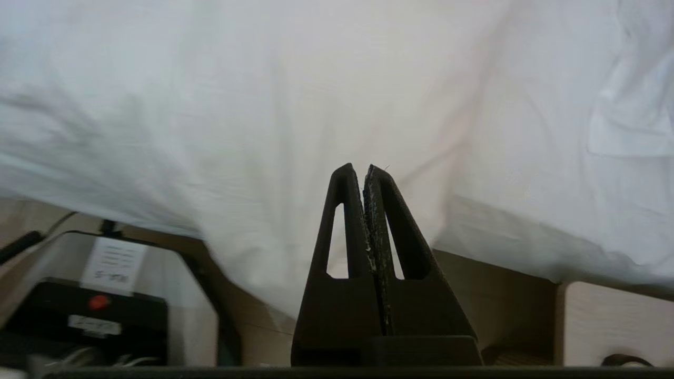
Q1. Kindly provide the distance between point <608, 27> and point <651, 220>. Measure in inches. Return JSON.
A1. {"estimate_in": 10.3}

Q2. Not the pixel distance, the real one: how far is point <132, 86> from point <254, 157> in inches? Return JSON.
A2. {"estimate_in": 7.7}

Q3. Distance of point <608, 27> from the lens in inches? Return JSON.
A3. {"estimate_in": 17.8}

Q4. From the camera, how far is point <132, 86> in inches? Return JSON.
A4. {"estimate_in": 15.9}

